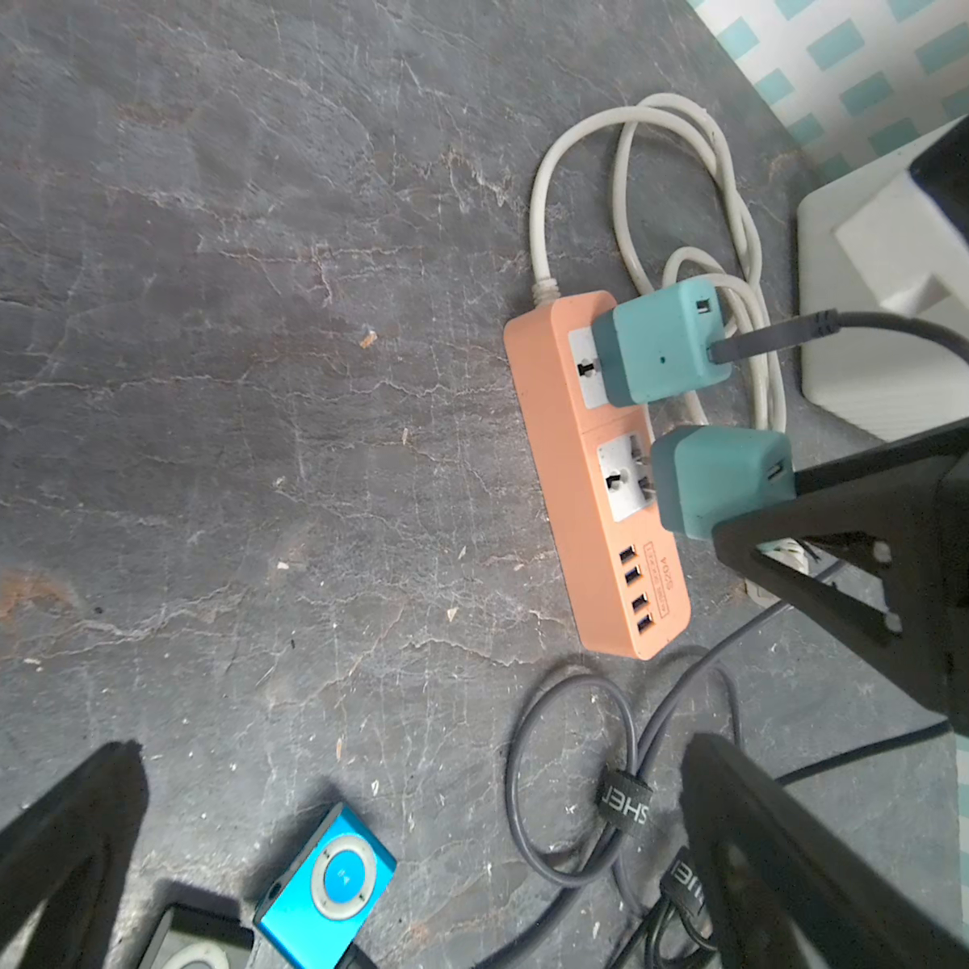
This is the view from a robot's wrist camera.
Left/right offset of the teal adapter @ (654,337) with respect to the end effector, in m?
0.10 m to the right
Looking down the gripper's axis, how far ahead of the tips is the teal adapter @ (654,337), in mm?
160 mm
